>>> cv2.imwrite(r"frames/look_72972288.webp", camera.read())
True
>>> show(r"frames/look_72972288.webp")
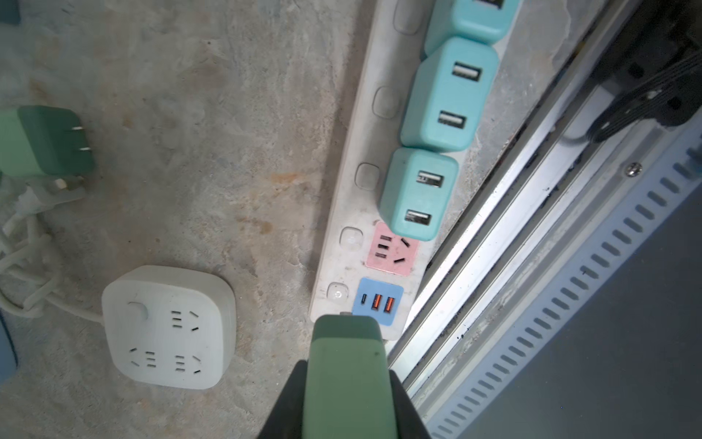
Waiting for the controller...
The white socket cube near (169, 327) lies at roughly 7.9 in from the camera.
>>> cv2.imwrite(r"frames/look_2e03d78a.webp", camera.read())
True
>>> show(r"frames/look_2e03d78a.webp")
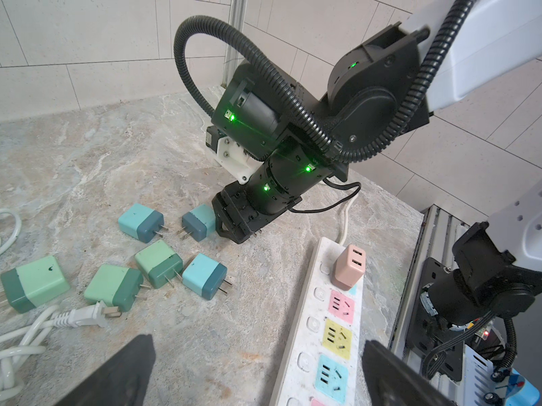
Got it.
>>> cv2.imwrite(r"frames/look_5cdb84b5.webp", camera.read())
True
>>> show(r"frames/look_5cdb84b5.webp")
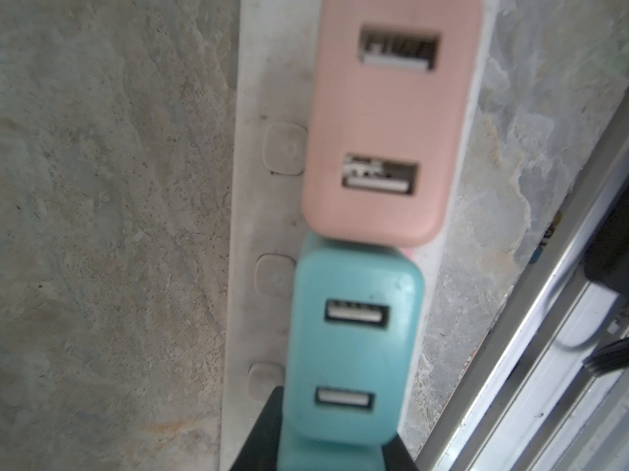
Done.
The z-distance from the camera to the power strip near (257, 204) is 3.7 in.
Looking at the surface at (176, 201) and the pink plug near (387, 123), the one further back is the surface at (176, 201).
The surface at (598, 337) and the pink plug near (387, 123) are 6.4 in apart.
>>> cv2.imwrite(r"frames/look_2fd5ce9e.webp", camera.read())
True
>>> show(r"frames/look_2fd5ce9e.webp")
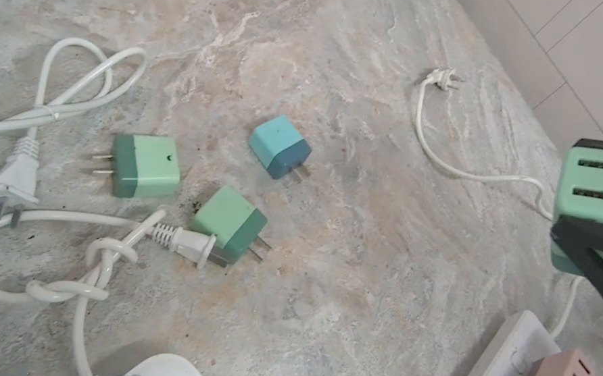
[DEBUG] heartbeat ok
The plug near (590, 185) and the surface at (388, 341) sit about 9.6 in from each other.
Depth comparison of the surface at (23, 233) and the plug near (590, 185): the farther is the surface at (23, 233).
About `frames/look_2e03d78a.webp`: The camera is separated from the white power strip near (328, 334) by 10.7 in.
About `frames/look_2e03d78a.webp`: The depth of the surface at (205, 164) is 18.6 in.
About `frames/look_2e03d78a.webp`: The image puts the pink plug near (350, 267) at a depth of 11.6 in.
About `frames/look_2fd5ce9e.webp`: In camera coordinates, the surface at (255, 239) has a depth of 15.4 in.
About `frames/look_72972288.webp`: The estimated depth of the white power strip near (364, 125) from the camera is 6.0 in.
